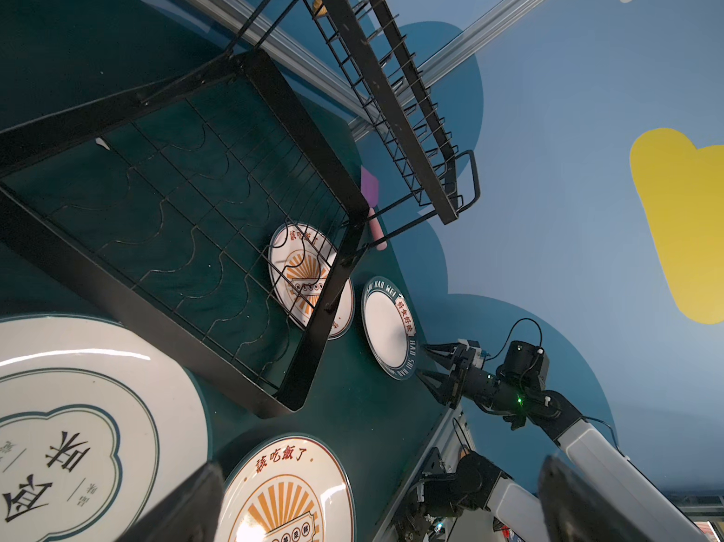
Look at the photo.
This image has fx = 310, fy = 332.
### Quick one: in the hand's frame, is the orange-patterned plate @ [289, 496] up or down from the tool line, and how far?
down 25.6 cm

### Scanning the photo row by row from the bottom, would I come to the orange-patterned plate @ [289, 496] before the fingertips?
yes

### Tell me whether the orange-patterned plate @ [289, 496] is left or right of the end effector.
left

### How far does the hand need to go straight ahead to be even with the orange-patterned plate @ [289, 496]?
roughly 15.6 cm

